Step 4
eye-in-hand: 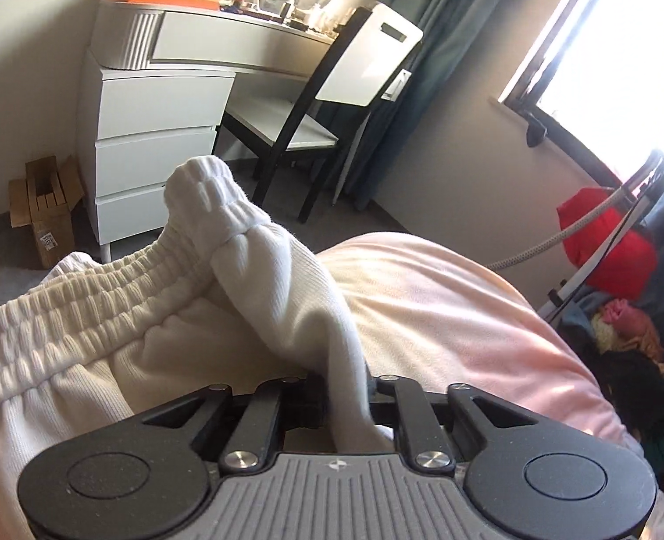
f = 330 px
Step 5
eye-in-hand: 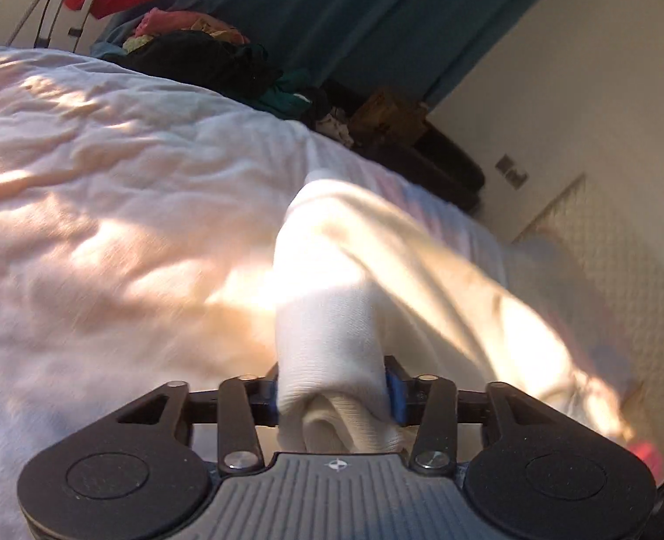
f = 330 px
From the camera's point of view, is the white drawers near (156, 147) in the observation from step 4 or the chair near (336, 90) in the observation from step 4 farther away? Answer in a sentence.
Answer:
That would be the chair.
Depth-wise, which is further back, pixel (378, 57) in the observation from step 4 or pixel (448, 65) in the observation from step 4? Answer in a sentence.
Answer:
My answer is pixel (448, 65) in the observation from step 4.
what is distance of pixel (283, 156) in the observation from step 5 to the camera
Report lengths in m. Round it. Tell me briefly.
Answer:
Around 0.32m.
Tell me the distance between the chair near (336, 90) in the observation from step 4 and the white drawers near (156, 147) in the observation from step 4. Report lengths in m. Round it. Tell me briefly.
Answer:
Around 0.56m.
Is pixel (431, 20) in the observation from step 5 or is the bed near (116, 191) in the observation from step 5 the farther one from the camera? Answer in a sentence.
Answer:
Pixel (431, 20) in the observation from step 5 is the farther one.
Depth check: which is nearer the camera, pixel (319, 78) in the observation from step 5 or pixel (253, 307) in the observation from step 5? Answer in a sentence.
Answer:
Pixel (253, 307) in the observation from step 5 is closer.
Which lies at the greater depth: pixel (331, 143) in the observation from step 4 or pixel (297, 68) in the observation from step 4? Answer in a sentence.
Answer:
That would be pixel (331, 143) in the observation from step 4.
